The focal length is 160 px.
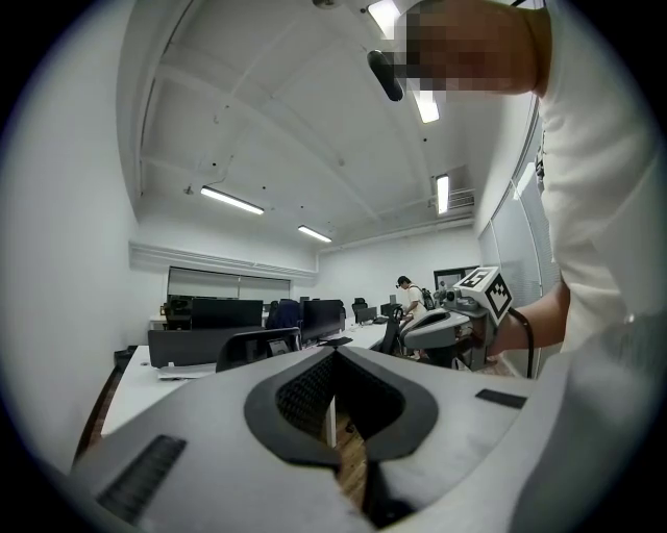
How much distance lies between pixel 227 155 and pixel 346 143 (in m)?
2.148

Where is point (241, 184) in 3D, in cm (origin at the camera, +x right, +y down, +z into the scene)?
(-205.0, -181.9, 291.9)

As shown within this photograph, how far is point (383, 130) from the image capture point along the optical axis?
81.25 inches

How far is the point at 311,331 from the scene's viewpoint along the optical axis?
151.8 centimetres

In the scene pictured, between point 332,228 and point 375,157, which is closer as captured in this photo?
point 375,157

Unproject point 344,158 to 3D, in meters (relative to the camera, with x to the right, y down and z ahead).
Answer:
(0.186, -2.083, 2.649)

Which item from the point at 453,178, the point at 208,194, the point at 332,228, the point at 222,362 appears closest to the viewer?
the point at 222,362

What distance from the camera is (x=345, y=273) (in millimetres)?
5461

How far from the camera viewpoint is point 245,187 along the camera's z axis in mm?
3040

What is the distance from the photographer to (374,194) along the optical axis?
3.688 metres

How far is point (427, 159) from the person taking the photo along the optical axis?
8.566 feet

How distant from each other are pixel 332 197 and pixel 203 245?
3.441 m

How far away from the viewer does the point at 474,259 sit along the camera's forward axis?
335.3cm

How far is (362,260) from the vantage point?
520.4 centimetres

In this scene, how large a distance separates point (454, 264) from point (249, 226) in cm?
587.7

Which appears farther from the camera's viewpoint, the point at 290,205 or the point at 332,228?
the point at 332,228

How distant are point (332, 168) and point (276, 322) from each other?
290.9 cm
